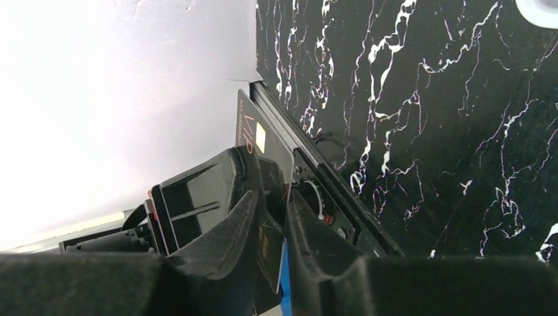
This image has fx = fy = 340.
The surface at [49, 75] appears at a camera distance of 56.2 cm.
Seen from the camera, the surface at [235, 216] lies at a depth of 10.8 cm.
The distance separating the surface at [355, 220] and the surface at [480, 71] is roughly 27.8 cm.
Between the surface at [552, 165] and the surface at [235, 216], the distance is 21.8 cm.
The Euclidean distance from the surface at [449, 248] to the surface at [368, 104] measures 16.9 cm.
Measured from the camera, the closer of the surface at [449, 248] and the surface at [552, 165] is the surface at [552, 165].
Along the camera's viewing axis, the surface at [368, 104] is 38.4 cm out.
